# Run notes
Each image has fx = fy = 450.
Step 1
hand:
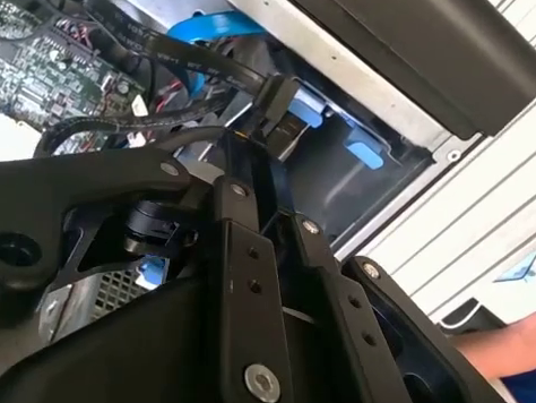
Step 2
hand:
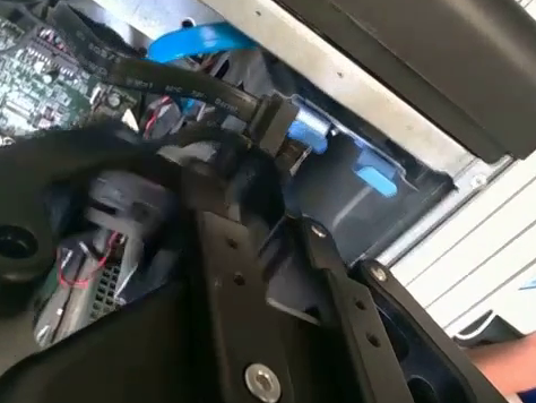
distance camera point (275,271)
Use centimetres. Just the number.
12.5
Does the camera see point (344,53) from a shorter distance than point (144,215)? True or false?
false
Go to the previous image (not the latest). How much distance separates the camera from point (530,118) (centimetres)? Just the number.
34.9
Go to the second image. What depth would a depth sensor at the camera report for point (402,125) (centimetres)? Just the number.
13.8
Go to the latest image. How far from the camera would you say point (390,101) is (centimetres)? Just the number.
13.3
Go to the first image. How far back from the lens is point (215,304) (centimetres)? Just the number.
8.0
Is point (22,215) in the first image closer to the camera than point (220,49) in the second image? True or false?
true
